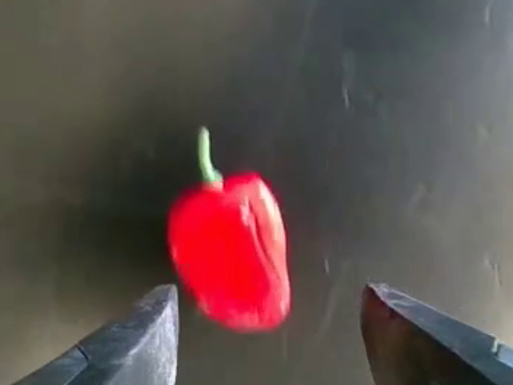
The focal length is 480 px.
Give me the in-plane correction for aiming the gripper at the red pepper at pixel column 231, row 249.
11 mm left and 11 mm up
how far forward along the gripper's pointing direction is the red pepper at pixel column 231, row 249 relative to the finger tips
roughly 7 mm
